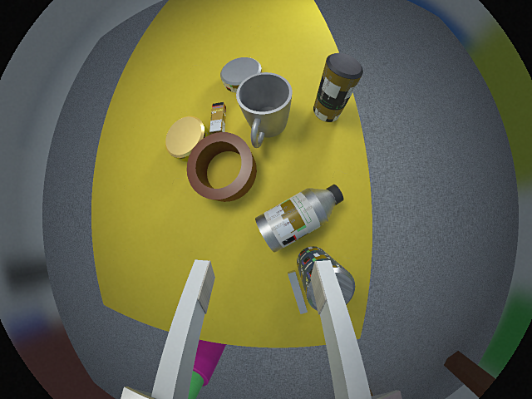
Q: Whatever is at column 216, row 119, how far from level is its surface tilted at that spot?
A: 0°
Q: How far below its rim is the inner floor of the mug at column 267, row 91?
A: 8.8cm
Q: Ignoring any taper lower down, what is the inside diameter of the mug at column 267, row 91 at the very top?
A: 7.2cm
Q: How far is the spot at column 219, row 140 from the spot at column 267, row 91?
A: 11.8cm
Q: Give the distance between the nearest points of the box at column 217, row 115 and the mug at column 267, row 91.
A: 4.6cm
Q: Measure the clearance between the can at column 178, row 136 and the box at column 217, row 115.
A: 0.6cm
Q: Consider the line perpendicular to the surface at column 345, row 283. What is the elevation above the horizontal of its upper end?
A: 90°
